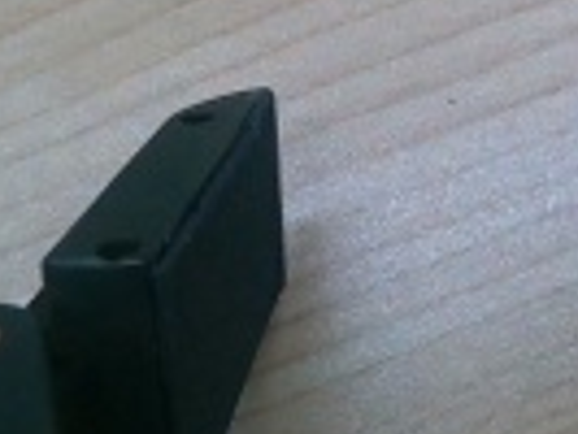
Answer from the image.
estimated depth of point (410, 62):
4.8 in
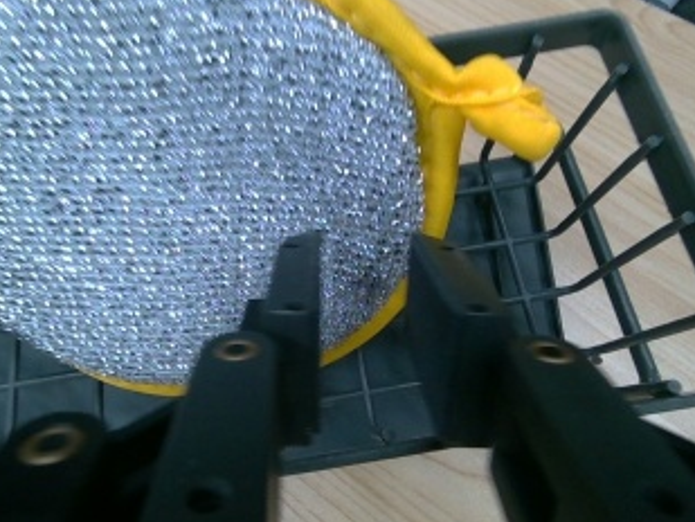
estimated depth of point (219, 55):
3.6 in
